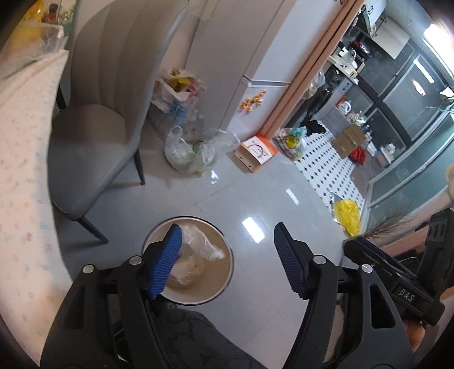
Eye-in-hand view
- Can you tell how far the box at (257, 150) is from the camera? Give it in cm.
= 119.1
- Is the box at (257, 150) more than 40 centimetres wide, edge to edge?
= no
